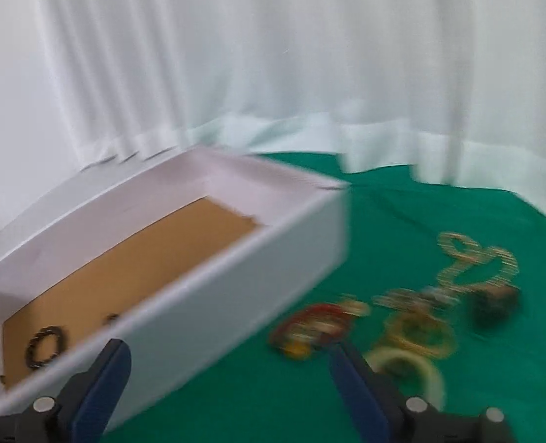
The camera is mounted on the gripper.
Now find how far the jewelry at 405,321 is from the white box at 234,293. Report lengths in cm. Just the number.

17.8

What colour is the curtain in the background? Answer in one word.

White

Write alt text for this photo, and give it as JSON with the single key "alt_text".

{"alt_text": "An open box with a dark ring-shaped item inside, next to a blurry assortment of jewelry-like items on a cloth, with a curtain behind and gripper fingers in the foreground."}

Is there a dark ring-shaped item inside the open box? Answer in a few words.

Yes, there is.

which one is more distant the jewelry at 405,321 or the spot at pixel 322,40

spot at pixel 322,40

